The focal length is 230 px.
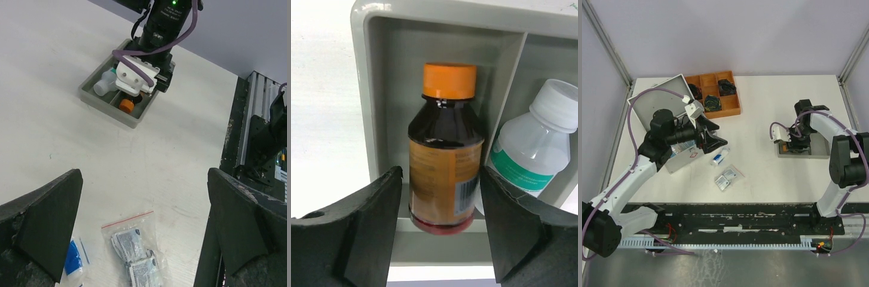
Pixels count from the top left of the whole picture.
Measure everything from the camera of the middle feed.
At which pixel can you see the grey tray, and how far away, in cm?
[372, 89], 11.3 cm

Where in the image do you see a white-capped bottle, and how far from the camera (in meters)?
(534, 149), 0.132 meters

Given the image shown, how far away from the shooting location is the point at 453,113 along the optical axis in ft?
0.401

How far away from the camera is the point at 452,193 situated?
134mm

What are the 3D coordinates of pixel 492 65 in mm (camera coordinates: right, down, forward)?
(35, -47, 139)

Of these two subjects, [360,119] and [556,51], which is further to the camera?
[360,119]

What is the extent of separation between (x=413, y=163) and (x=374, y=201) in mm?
49

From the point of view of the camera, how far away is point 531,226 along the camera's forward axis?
0.065 m

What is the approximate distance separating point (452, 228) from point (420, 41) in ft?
0.368

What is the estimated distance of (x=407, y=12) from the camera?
90mm

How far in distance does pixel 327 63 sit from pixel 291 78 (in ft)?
0.083

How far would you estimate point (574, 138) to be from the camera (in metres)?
0.153

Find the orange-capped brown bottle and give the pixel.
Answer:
[445, 149]

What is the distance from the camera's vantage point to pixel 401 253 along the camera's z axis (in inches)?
9.37

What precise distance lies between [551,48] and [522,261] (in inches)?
4.64

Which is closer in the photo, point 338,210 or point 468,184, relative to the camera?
point 338,210

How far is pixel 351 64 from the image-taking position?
13.9cm

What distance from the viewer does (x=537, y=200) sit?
0.090 metres

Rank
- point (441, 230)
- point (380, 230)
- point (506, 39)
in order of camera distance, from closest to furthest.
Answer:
point (380, 230)
point (506, 39)
point (441, 230)

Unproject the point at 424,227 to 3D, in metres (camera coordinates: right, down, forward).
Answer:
(-0.006, 0.053, 0.147)
